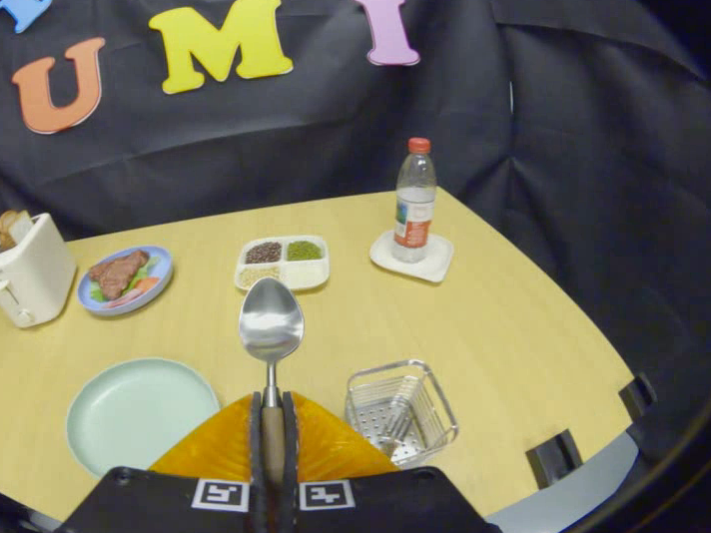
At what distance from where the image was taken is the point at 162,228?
26.91 inches

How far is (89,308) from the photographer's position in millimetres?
398

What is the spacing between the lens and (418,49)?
2.406ft

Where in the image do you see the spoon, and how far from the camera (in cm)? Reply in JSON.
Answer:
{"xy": [271, 327], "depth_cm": 16.2}

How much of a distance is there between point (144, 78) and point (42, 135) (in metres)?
0.367

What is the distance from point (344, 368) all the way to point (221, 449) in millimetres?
309

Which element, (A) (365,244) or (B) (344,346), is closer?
(B) (344,346)

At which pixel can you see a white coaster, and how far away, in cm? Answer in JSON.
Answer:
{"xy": [434, 263], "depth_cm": 55.7}

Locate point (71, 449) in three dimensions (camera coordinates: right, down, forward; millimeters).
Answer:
(-295, 250, 188)

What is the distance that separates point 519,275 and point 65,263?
88.9 centimetres

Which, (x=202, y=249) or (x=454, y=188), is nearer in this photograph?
(x=202, y=249)

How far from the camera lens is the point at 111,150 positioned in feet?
2.100

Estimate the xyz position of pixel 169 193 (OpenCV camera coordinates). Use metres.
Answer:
(-0.522, -0.243, 0.785)

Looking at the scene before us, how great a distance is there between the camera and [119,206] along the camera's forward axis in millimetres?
740

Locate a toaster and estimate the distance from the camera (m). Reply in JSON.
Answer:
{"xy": [27, 272], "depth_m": 0.314}

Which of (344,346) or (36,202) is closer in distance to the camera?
(344,346)

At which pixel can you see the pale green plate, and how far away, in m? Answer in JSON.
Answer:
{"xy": [135, 407], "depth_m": 0.286}

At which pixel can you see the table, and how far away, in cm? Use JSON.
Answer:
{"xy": [514, 327], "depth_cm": 43.3}

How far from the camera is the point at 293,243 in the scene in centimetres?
59.7

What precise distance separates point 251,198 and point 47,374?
0.754 m

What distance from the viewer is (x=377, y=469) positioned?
8.0 cm

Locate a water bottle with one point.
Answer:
(414, 199)

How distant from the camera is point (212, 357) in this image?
383 millimetres
